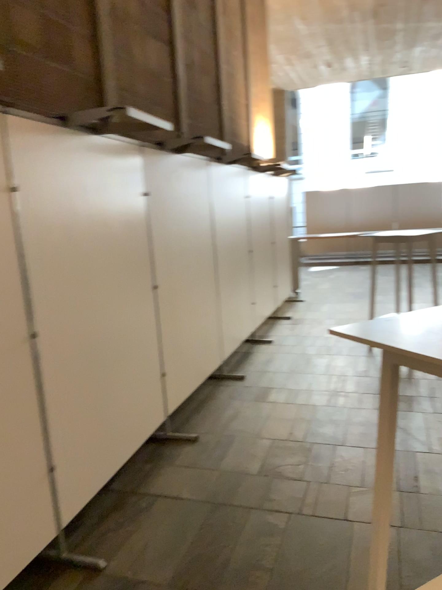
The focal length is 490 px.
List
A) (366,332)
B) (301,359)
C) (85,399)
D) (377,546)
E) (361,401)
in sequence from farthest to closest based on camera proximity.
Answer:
(301,359), (361,401), (85,399), (377,546), (366,332)

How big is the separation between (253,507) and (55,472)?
1009mm

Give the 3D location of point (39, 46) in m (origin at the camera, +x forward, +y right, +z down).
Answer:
(2.49, -0.91, -1.22)

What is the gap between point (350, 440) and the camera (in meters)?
3.20

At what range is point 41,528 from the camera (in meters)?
2.12

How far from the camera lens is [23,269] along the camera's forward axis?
2.02 metres

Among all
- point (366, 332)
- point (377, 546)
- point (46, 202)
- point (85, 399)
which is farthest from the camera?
point (85, 399)

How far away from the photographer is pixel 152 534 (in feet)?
7.82

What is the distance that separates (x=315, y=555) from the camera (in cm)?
215

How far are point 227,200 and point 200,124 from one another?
70 centimetres

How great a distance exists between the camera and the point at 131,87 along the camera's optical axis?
3.48m

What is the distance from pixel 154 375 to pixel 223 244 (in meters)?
1.50

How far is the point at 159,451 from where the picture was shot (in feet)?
10.6

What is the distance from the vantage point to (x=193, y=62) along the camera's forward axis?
4238 mm

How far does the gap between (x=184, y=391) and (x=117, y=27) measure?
2548 mm

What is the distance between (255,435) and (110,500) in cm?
108

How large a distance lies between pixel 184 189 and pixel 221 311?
3.82ft

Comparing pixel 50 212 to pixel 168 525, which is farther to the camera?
pixel 168 525

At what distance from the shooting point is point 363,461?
9.62ft

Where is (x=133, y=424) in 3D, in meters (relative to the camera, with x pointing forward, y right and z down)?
(2.99, -0.52, 0.82)

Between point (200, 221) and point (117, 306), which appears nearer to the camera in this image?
point (117, 306)

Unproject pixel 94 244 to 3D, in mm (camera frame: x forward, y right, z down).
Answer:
(2531, -643, -226)

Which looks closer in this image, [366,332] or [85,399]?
[366,332]
